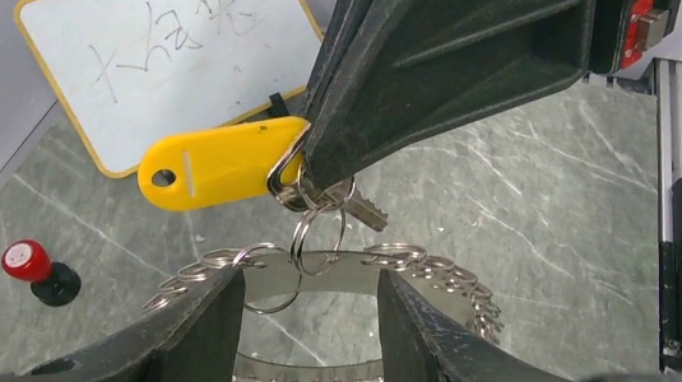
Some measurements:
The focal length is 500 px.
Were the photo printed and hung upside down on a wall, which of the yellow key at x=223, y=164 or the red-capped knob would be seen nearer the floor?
the yellow key

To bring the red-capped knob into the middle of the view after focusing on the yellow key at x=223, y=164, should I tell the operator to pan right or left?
left

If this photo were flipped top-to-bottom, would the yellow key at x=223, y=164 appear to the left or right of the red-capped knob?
right

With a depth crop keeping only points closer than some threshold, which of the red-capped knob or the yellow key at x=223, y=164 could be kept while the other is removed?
the yellow key

